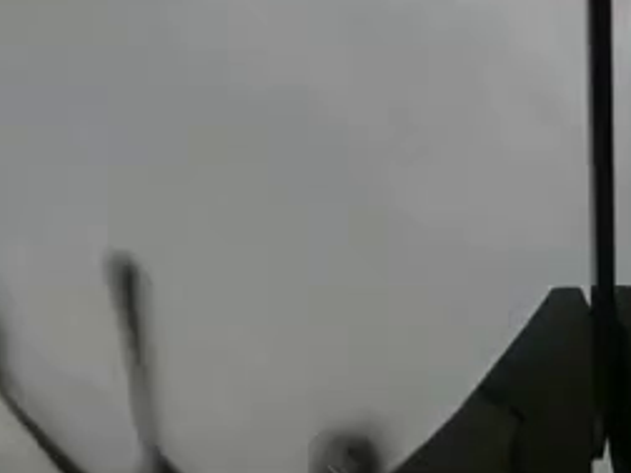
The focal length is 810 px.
### The point at (477, 138) is how far from the point at (219, 91) (centimeters)?
15.0 centimetres

### How far from the camera would you say the point at (477, 138) is (centimeters)?
40.4 centimetres

### Could you work out the distance between the point at (31, 173) and the point at (381, 51) (centimeters)?
23.2 centimetres

### Please verify whether the lens is less than 22 centimetres from the point at (406, 226). (yes/no)
No

### Need the camera-distance difference: the point at (118, 171) minus the point at (381, 51). Report lengths in centimeters.
7.9 centimetres

